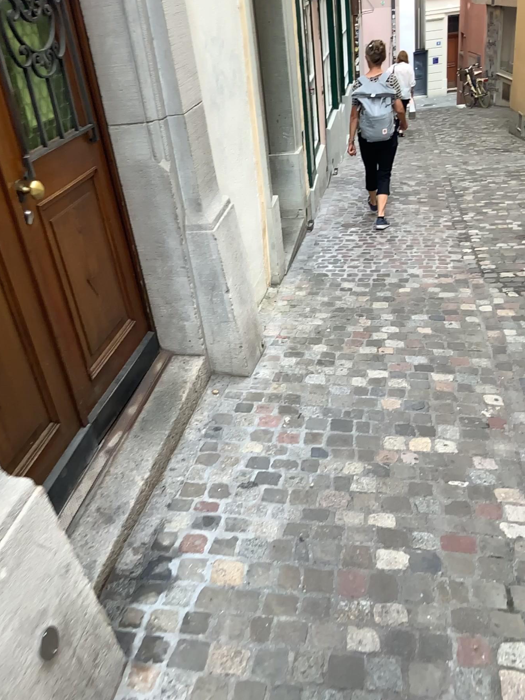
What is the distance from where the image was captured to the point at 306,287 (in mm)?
4363

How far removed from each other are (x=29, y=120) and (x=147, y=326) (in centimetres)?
118

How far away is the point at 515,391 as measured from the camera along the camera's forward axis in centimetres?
290

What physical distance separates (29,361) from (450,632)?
150cm

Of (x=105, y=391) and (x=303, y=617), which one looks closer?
(x=303, y=617)

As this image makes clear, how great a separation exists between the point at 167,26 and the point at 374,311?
2.07m

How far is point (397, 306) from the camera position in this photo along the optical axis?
156 inches

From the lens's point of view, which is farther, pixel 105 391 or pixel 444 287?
pixel 444 287

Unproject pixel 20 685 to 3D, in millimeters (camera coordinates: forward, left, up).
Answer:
(1297, 498, -691)

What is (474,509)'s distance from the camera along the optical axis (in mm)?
2171

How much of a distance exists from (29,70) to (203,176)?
928 mm

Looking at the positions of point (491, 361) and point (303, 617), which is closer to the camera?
point (303, 617)

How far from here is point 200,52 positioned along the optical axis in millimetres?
3062

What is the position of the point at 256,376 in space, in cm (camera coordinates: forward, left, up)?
(313, 3, -13)

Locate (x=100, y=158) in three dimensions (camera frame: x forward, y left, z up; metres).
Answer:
(2.52, 0.66, 0.77)

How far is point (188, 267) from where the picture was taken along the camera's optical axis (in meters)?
2.90

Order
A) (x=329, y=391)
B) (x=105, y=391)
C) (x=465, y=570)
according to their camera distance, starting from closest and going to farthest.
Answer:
(x=465, y=570), (x=105, y=391), (x=329, y=391)

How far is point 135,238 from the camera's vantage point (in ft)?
9.28

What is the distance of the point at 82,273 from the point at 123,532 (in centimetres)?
98

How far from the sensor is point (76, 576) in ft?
4.99

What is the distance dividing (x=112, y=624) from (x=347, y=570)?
0.72 metres

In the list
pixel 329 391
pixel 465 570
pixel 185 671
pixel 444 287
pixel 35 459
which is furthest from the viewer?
pixel 444 287

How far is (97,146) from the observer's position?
2498mm
